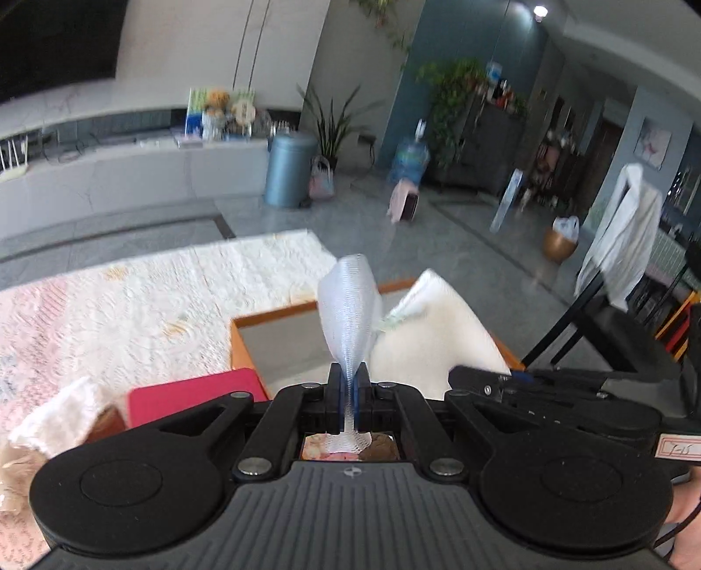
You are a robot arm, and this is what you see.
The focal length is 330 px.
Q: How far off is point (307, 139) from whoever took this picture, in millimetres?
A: 1532 millimetres or so.
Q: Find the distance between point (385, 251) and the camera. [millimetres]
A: 1601 millimetres.
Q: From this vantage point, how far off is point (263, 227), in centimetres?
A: About 150.4 centimetres from the camera.
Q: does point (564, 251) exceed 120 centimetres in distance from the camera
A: Yes.
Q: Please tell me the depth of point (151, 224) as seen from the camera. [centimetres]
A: I'd estimate 130.7 centimetres.
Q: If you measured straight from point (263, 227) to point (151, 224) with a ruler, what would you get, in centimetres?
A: Looks like 55.5 centimetres.
